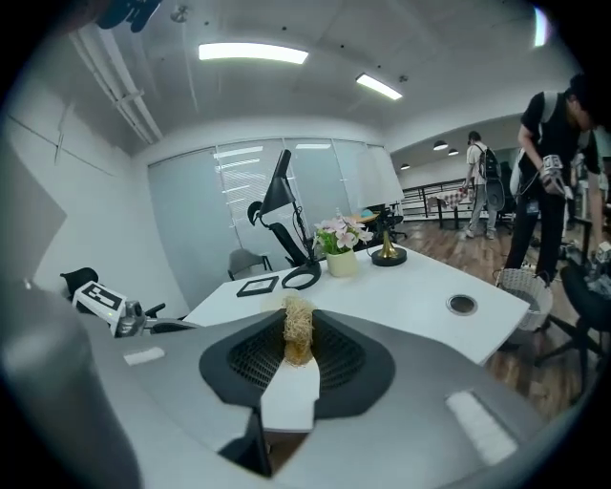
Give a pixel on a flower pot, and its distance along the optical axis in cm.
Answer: (343,261), 47cm
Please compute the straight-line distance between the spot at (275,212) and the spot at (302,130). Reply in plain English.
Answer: Looks like 167cm.
